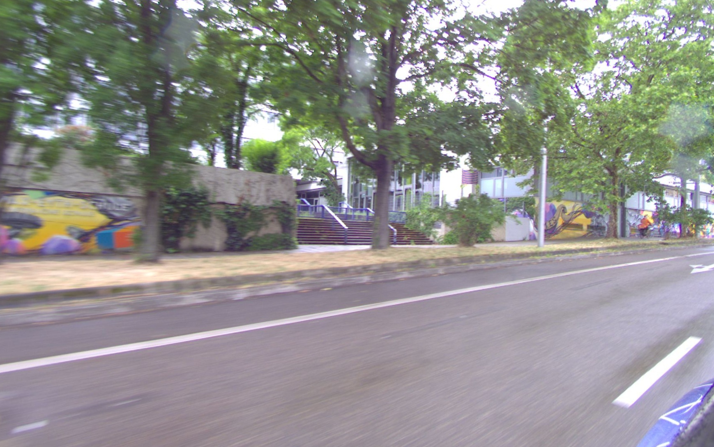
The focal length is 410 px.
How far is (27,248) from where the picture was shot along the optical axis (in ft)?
45.6

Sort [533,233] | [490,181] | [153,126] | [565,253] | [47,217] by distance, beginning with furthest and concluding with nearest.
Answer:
[490,181], [533,233], [565,253], [47,217], [153,126]

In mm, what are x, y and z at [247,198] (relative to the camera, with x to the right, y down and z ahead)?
(-4929, -1098, 18217)

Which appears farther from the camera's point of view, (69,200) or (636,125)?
(636,125)

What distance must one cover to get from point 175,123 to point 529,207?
89.1ft

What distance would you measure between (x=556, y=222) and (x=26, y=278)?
1255 inches

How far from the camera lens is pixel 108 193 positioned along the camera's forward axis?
1524 cm

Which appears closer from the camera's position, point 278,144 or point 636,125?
point 636,125

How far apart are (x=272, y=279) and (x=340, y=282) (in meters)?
1.46

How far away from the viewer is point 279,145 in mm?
21102

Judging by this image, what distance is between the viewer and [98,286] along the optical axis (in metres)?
6.53

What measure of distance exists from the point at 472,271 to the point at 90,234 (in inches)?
535

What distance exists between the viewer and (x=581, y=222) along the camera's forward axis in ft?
108

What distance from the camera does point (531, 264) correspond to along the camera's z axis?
44.8ft

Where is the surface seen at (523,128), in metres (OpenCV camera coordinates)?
(5.88, -3.23, 14.54)

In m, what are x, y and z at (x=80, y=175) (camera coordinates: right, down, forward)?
(-10.24, -1.70, 14.82)

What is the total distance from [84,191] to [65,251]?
2165 mm

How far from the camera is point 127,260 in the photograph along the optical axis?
983 cm

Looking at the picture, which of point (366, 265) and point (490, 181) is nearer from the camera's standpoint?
point (366, 265)

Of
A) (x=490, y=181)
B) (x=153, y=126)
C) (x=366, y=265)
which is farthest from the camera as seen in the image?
(x=490, y=181)

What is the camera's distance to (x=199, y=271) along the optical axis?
824 cm

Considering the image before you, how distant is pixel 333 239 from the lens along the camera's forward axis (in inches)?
918

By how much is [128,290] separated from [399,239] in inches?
783
